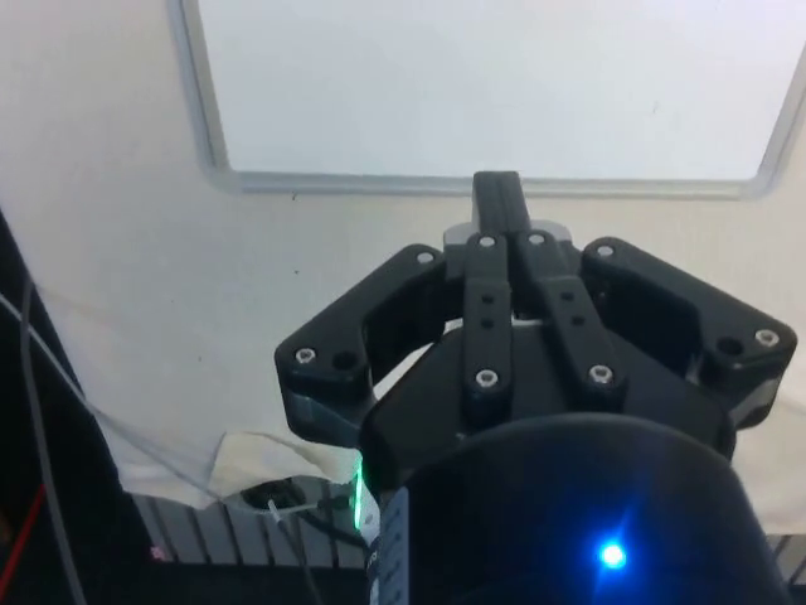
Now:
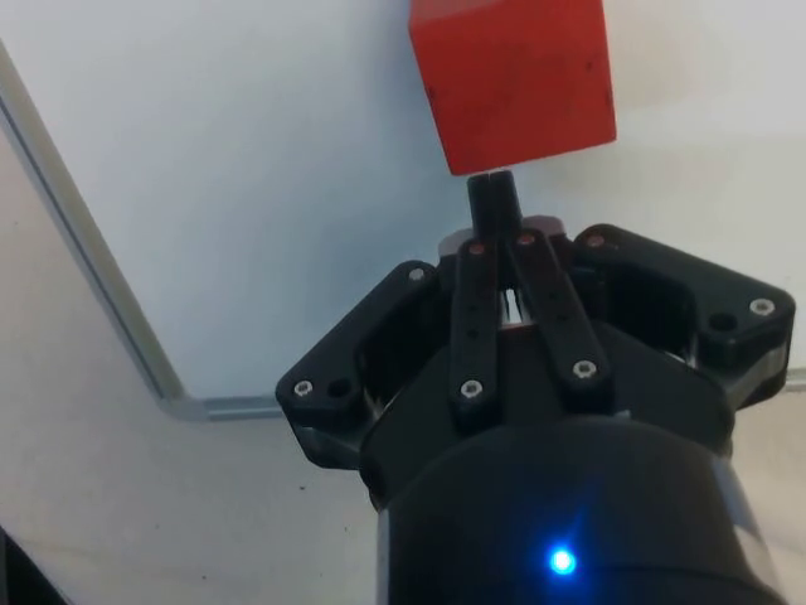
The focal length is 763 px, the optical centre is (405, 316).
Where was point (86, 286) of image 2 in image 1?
[174, 62]
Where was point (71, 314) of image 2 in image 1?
[156, 86]
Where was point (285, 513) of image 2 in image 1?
[279, 296]
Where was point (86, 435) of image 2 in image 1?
[138, 203]
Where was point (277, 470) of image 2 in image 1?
[282, 252]
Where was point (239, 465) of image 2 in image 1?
[253, 245]
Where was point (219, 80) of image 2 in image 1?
out of view
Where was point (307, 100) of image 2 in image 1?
out of view
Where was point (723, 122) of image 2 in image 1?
out of view
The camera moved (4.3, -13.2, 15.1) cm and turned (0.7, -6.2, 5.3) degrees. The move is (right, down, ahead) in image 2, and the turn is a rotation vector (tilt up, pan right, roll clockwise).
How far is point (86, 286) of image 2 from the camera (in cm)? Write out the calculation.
In image 1: (174, 62)
Lens distortion: small
Without the rotation = (174, 62) rotated by (-0.7, 6.2, -5.3) degrees = (241, 97)
Disparity in y = 97 - 286 = -189 px
Pixels from centre = 97 - 316 = -219 px
Depth = (focal length × move down - pixels from centre × move ahead) / disparity = (763 × (-13.2) - (-219) × 15.1) / (-189) = (-10071.6 - (-3306.9)) / (-189) = -6764.7 / (-189) = 35.8 cm
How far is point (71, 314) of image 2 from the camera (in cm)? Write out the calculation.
In image 1: (156, 86)
Lens distortion: small
Without the rotation = (156, 86) rotated by (-0.7, 6.2, -5.3) degrees = (226, 122)
Disparity in y = 122 - 314 = -192 px
Pixels from centre = 122 - 316 = -194 px
Depth = (focal length × move down - pixels from centre × move ahead) / disparity = (763 × (-13.2) - (-194) × 15.1) / (-192) = (-10071.6 - (-2929.4)) / (-192) = -7142.2 / (-192) = 37.2 cm
